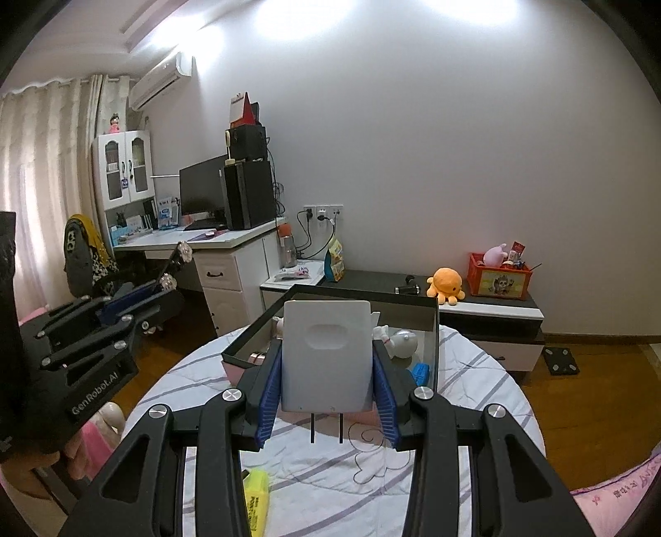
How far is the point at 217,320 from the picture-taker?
4.452ft

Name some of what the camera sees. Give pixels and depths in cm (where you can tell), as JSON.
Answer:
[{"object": "white plug adapter", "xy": [326, 355], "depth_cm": 10.3}, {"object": "white wall-mounted air conditioner", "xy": [161, 85]}, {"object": "yellow highlighter", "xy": [256, 502]}, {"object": "sheer cream curtains", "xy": [46, 165]}]

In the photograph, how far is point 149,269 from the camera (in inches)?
69.30

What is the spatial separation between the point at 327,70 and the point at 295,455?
1610 millimetres

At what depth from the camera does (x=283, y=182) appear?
1445 millimetres

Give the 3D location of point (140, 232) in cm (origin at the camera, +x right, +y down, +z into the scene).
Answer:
(-157.3, -43.3, 172.2)

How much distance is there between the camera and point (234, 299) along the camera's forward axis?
4.044ft

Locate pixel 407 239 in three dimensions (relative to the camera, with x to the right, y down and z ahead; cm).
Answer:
(45.1, -23.9, 132.6)

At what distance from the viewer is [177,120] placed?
152.6cm

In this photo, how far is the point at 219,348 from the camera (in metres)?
0.407

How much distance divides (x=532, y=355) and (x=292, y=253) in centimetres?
145.1

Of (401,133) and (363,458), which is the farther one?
(401,133)

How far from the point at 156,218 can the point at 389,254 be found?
2077 millimetres

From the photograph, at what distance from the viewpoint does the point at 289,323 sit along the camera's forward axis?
107 mm

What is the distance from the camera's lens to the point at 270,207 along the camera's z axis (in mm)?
1416

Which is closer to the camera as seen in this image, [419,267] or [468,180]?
[468,180]

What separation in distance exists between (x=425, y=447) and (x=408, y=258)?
1.395 meters

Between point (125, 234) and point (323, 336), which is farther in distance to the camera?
point (125, 234)
